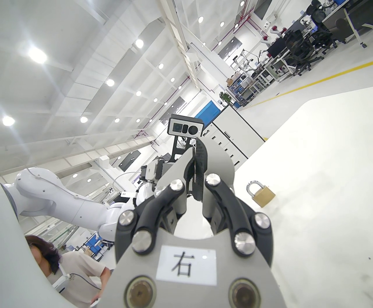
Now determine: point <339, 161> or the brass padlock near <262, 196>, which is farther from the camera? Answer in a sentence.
Of point <339, 161> and the brass padlock near <262, 196>, the one sitting further away is the brass padlock near <262, 196>.

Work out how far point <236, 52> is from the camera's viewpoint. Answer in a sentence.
Measured from the camera, point <236, 52> is 5.59 meters away.

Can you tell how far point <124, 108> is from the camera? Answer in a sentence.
Relative to the camera, point <124, 108> sits at a depth of 4.57 meters.

